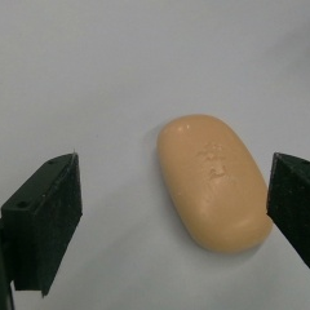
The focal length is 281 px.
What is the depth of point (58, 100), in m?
0.21
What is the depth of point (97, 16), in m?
0.27
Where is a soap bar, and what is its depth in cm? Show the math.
Location: (213, 181)
Opposite edges: (185, 117), (244, 250)
Apparent size = √((244 − 185)² + (250 − 117)²) = 145 px
Physical size ≈ 8.7 cm
Distance from the camera = focal length × physical size ÷ apparent size = 281 × 8.7 ÷ 145 = 16.9 cm
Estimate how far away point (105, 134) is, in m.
0.20
